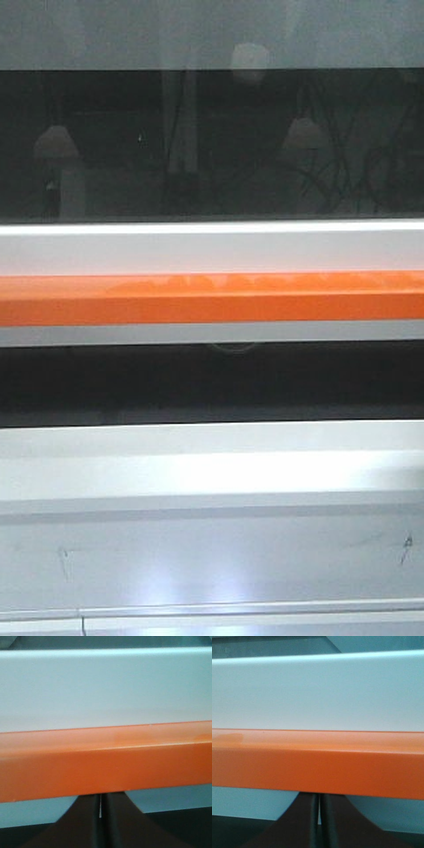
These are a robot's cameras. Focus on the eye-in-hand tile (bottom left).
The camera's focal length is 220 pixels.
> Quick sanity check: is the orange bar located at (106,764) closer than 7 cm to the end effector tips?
yep
